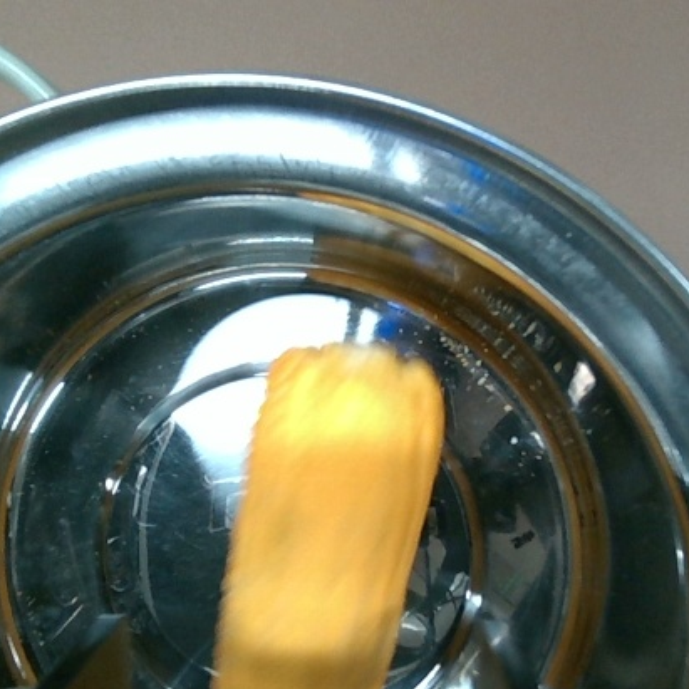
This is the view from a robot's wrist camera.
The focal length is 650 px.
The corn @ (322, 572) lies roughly 20 mm from the fingertips.
